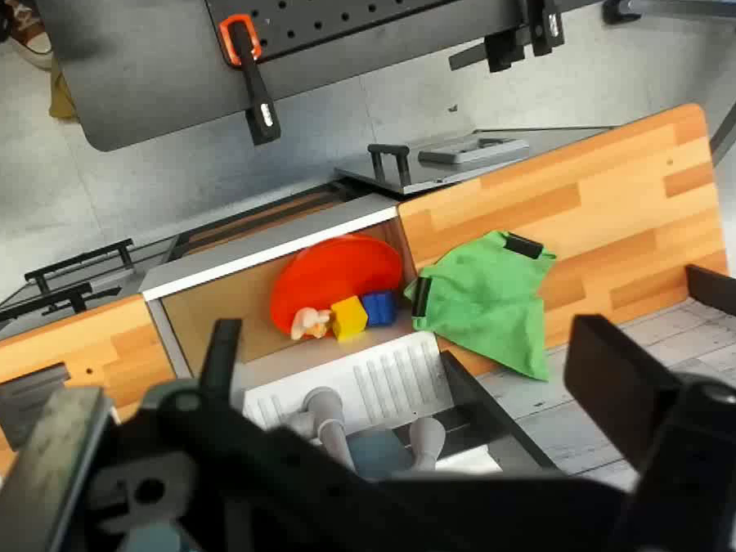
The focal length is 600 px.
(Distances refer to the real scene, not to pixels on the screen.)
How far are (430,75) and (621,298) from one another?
0.704m

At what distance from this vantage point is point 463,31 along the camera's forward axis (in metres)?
0.587

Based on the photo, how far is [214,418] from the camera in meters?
0.106

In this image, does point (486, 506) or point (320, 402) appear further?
point (320, 402)

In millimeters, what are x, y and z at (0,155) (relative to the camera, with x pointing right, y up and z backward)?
(-752, 247, -1164)

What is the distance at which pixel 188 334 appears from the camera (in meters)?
0.798

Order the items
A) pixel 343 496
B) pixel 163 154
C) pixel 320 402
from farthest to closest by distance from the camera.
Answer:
1. pixel 163 154
2. pixel 320 402
3. pixel 343 496

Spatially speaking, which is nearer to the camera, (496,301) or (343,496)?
(343,496)

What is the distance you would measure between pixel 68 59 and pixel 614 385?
52.5 centimetres

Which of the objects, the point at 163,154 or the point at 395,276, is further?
the point at 163,154

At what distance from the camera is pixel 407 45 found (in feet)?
1.892

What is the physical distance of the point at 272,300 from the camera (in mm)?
789

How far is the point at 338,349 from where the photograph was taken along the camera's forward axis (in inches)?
31.53

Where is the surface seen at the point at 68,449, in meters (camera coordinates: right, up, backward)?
(-0.049, -0.028, -0.094)

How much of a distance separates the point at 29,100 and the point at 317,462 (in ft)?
4.318

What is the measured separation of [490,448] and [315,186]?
0.775 m

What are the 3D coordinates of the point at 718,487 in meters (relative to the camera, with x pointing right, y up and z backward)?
(0.049, -0.030, -0.089)

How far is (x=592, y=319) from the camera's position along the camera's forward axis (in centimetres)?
15.9

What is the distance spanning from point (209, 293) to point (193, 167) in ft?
1.803

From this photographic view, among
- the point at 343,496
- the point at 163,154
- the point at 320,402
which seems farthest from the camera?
the point at 163,154

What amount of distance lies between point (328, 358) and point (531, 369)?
0.842 ft

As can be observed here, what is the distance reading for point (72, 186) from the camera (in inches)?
47.41

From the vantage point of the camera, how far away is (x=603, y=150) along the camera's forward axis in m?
0.805
